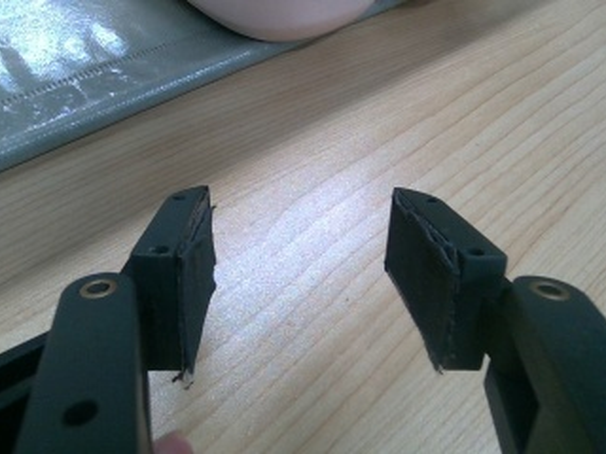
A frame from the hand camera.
**Question:** Estimate the extra distance from the camera to the wooden table at (x=442, y=122) compared with point (x=33, y=40).
**Answer:** approximately 1.5 in

**Question:** Estimate the extra distance from the camera to point (x=345, y=422) compared with point (x=466, y=256).
**Answer:** approximately 2.0 in

**Question:** Estimate the extra distance from the camera to point (x=146, y=163) compared with point (x=264, y=419).
**Answer:** approximately 1.3 in

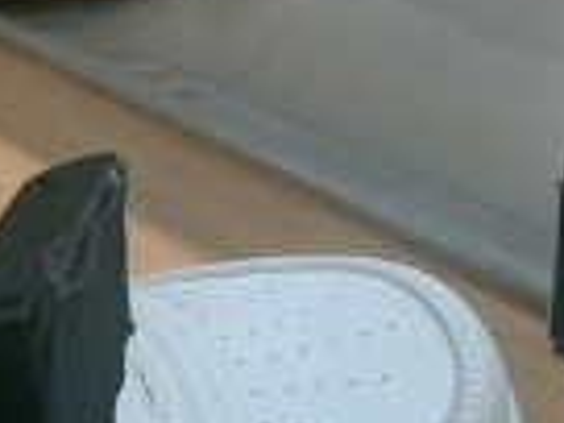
**Question:** Estimate the extra distance from the camera to point (x=313, y=238) compared with point (x=35, y=333).
**Answer:** approximately 9.0 in

**Question:** Estimate the extra distance from the camera to point (x=76, y=22) compared with point (x=31, y=209).
**Answer:** approximately 11.6 in

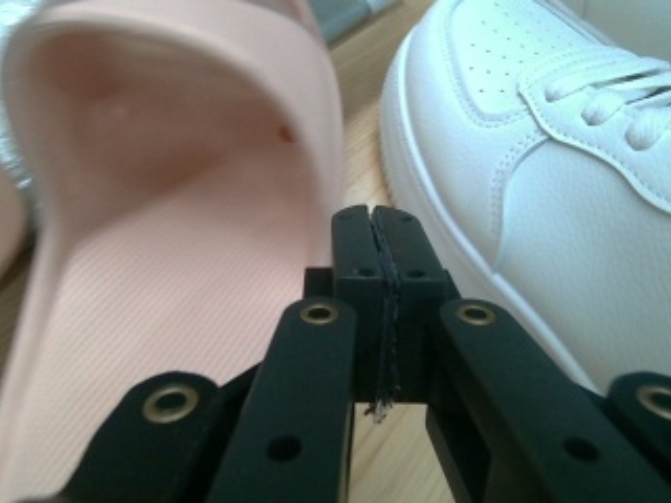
**Question:** Estimate the extra distance from the camera to point (x=87, y=254) compared with point (x=550, y=147).
**Answer:** approximately 1.3 in

